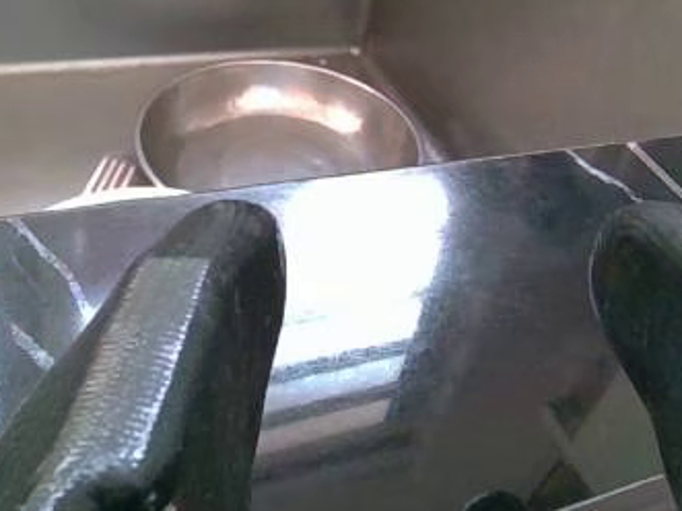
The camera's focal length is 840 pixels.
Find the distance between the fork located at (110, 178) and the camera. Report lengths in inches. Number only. 19.6
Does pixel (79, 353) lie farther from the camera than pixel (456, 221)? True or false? false
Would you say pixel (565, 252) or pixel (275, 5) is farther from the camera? pixel (275, 5)
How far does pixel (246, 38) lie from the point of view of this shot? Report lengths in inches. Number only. 23.8
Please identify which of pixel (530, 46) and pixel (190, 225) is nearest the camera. pixel (190, 225)
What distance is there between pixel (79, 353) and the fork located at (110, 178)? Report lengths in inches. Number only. 17.6
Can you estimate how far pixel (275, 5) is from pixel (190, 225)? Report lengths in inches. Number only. 21.1
